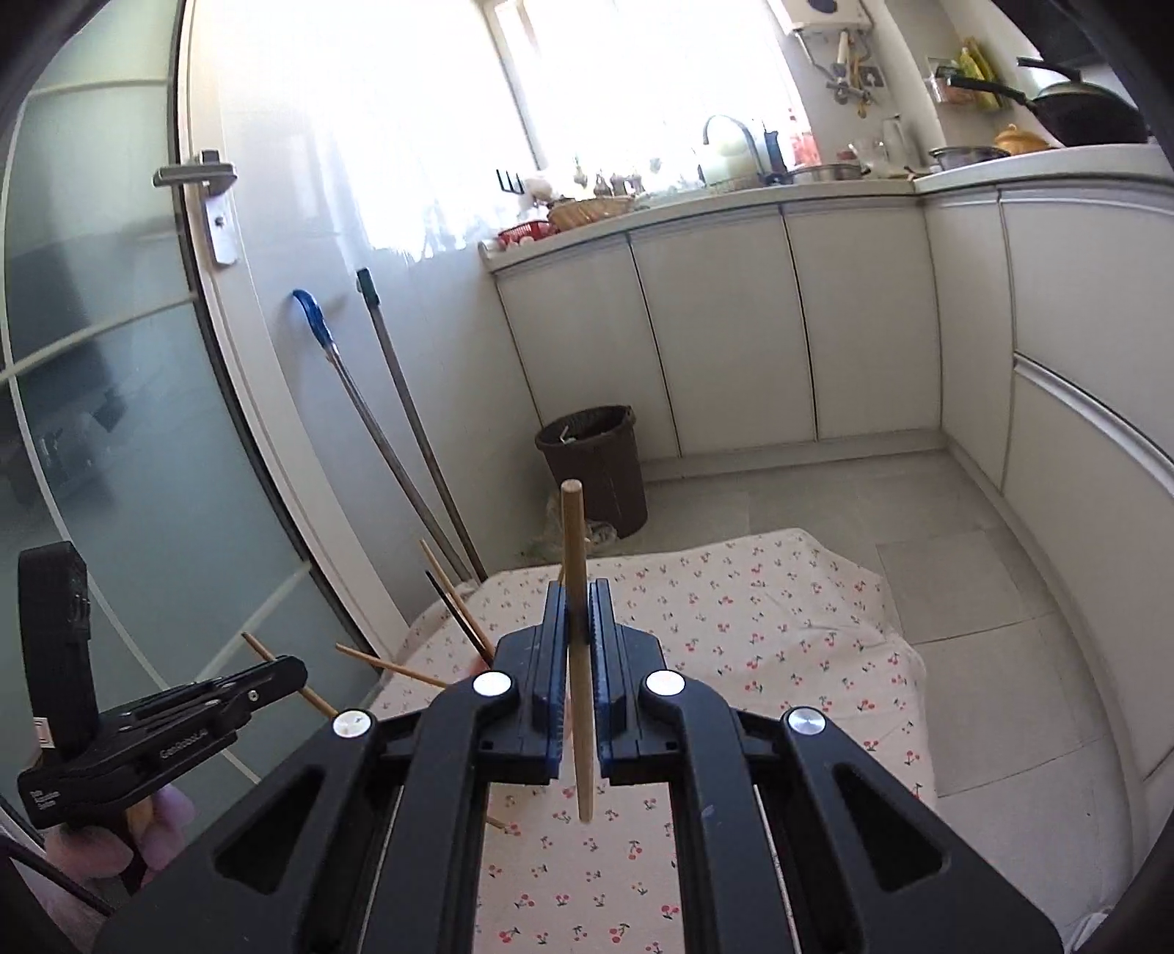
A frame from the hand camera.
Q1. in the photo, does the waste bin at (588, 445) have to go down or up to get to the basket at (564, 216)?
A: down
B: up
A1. B

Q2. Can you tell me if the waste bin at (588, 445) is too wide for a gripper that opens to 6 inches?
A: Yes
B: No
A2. A

